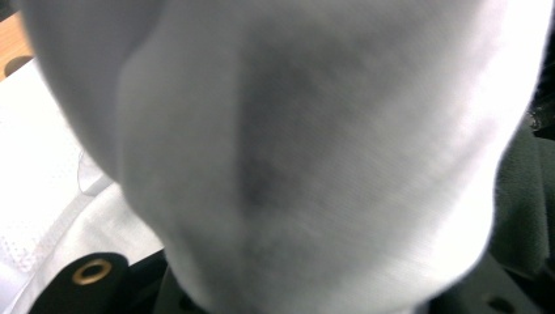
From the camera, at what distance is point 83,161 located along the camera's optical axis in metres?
0.353

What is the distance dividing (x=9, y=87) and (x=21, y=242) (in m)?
0.210

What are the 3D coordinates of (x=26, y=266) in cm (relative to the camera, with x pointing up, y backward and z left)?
(-11.7, -30.4, 27.0)

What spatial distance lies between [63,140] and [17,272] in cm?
15.6

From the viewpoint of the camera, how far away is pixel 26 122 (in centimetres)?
36.1

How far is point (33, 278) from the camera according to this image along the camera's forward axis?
0.300m

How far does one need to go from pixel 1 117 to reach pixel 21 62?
0.103 metres

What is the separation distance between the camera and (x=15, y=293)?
29.5 cm

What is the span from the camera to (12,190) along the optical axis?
328 millimetres

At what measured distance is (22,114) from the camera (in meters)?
0.364

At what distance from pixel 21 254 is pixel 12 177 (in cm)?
9.3

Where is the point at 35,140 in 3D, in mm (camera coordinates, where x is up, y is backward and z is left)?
(21, -354, 304)

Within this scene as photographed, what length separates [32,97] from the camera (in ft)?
1.229

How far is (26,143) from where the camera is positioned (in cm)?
35.0

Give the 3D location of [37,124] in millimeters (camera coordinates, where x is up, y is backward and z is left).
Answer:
(42, -362, 309)

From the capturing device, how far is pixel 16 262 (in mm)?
303

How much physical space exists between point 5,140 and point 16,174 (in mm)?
49
